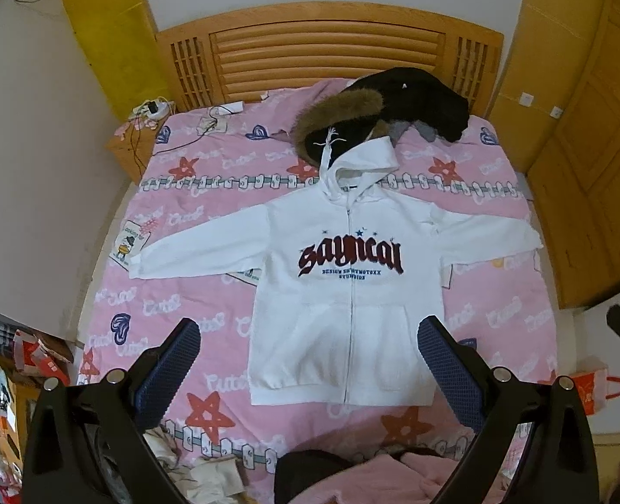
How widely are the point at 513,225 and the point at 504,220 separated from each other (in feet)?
0.143

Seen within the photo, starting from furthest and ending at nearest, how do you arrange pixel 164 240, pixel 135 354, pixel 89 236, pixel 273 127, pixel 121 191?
pixel 121 191 > pixel 89 236 > pixel 273 127 > pixel 164 240 > pixel 135 354

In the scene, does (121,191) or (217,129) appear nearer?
(217,129)

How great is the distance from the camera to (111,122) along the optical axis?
4.292 ft

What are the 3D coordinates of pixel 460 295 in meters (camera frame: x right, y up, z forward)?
(0.464, -0.137, 0.727)

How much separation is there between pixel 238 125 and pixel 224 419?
1.170 meters

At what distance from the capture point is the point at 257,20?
34.18 inches

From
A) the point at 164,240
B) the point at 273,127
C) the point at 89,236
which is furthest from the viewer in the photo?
the point at 89,236

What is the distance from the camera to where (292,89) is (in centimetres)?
114.8

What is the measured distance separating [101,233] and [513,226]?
7.426 ft

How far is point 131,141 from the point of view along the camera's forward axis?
1.182 m

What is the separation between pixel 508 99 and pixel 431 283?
1249 millimetres

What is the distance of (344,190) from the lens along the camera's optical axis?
2.987 ft

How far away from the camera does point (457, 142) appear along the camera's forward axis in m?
1.021

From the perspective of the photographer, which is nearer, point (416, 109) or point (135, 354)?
point (135, 354)

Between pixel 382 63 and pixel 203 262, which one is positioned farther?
pixel 382 63

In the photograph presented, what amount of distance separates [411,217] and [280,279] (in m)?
0.473

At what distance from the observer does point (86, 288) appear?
1.273 metres

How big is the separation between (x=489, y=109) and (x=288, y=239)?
1388 millimetres

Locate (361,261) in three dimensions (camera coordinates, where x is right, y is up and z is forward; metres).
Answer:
(0.154, -0.028, 0.795)

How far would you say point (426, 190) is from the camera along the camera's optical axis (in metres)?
0.910

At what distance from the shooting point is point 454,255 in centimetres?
78.1

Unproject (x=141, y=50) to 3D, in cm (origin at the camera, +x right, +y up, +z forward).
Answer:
(-95.6, 113.0, 95.9)
